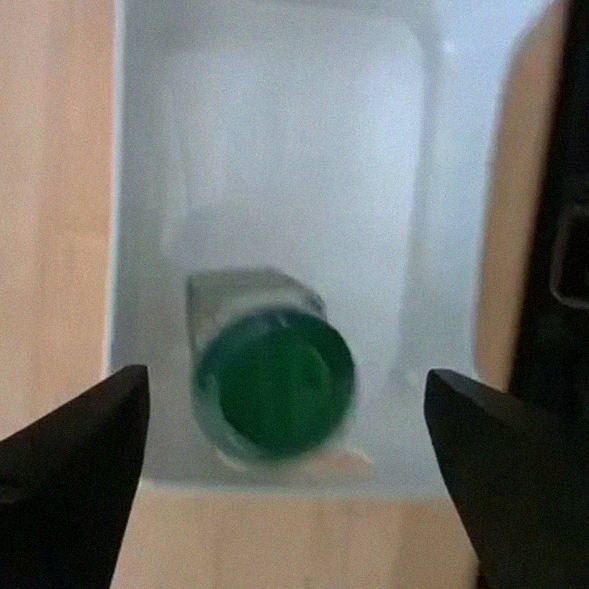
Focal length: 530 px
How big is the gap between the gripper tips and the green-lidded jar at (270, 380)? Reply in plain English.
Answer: That's about 2.8 centimetres.
